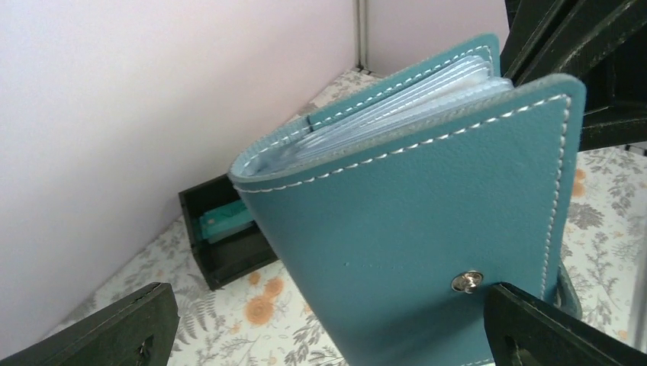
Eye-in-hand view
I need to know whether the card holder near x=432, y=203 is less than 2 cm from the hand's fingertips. Nope.
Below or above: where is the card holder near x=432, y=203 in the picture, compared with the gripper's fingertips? Above.
